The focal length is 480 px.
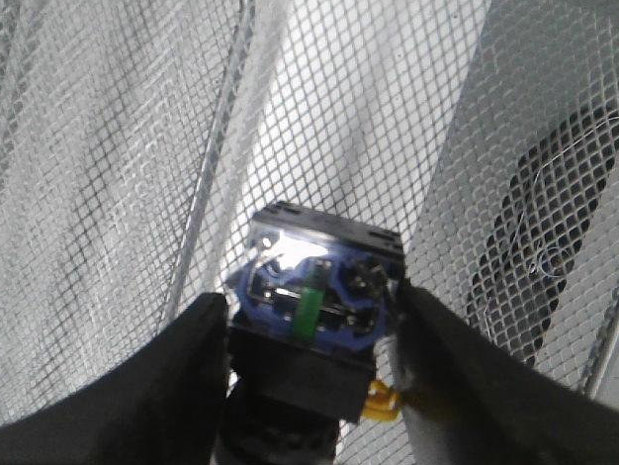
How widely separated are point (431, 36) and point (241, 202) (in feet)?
0.389

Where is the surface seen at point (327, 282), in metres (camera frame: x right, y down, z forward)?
(0.004, 0.011, 0.106)

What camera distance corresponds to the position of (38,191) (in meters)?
0.248

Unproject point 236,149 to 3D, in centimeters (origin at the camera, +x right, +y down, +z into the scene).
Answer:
(-3.6, -4.1, 23.7)

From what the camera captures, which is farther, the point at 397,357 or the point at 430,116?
the point at 430,116

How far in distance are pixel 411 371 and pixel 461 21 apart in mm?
172

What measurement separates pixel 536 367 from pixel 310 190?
137mm

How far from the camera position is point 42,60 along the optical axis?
23.4 cm

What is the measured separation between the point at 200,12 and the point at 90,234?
12.3 cm

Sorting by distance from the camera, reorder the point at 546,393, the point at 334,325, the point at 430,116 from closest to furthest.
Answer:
the point at 546,393
the point at 334,325
the point at 430,116

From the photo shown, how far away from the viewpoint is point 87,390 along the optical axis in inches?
2.95

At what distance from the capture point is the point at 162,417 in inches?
3.02

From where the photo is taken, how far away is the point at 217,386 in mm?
106

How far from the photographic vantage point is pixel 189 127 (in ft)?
0.779

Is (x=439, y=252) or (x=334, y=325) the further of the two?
(x=439, y=252)

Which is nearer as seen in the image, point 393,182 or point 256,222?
point 256,222

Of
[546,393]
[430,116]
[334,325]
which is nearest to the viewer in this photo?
[546,393]

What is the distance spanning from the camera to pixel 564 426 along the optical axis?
0.065 m

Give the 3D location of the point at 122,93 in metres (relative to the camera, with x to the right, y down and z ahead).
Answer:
(-0.091, -0.067, 0.234)

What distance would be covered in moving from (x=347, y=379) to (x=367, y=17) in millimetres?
175

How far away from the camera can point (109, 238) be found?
0.816 ft

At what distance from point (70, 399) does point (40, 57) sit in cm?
21.7

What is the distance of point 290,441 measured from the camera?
10.5 centimetres
